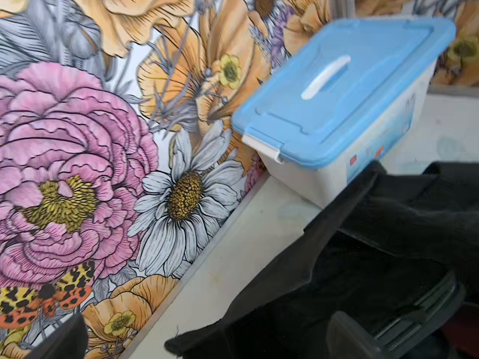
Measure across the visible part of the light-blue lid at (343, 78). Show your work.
Physical span ≈ 33.2 cm
Opposite edges: (272, 147), (408, 17)
Apparent span = sqrt((408 - 272)^2 + (147 - 17)^2) = 188 px
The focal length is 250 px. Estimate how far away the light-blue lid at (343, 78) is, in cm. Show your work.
Distance = focal length * physical span / apparent span = 250 * 33.2 / 188 = 44.1 cm
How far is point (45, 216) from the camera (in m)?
0.380
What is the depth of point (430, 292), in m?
0.200
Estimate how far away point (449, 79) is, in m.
0.579
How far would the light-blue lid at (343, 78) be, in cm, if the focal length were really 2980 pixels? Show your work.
Distance = focal length * physical span / apparent span = 2980 * 33.2 / 188 = 526.3 cm
